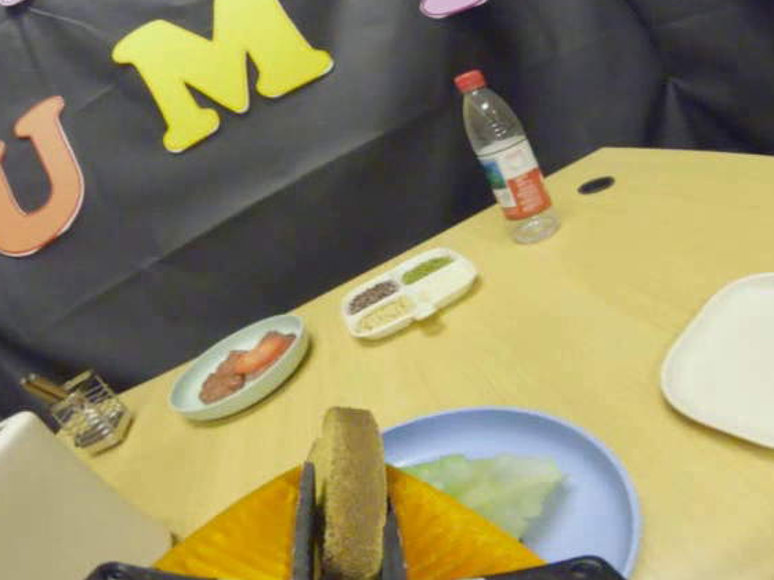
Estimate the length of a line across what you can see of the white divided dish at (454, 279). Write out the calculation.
Actual size ≈ 16.7 cm
Opposite edges: (346, 323), (471, 262)
Size in the image = √((471 − 346)² + (323 − 262)²) = 139 px
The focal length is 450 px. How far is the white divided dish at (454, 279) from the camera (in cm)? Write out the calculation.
Depth = focal length × actual size ÷ size in the image = 450 × 16.7 ÷ 139 = 54.1 cm
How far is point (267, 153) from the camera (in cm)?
78.6
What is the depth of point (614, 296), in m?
0.333
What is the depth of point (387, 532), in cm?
9.3
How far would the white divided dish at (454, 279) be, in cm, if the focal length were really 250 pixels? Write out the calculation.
Depth = focal length × actual size ÷ size in the image = 250 × 16.7 ÷ 139 = 30.0 cm
